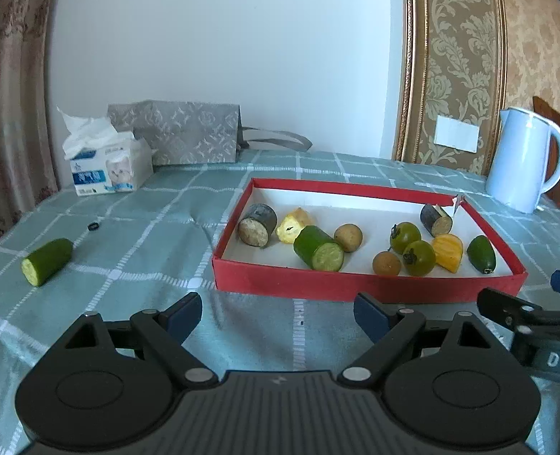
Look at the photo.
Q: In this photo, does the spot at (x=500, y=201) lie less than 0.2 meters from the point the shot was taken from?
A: no
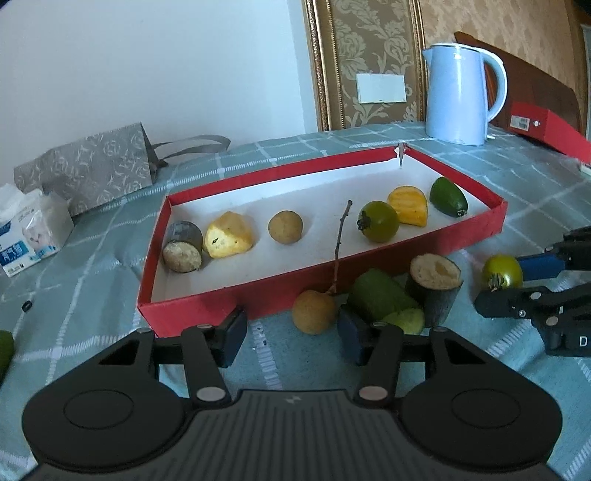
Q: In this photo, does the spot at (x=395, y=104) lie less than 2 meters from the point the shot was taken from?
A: yes
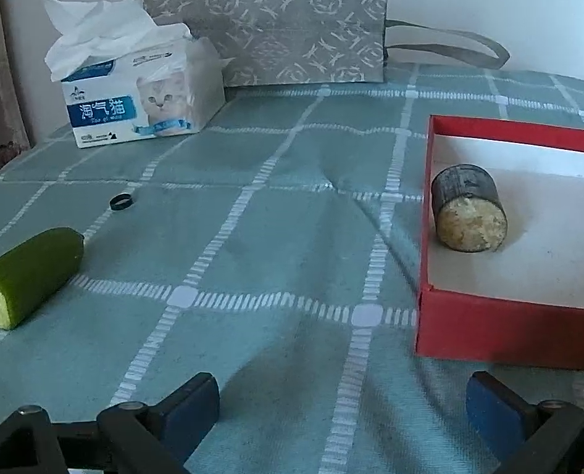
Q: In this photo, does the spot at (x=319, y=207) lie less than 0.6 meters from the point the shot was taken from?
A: yes
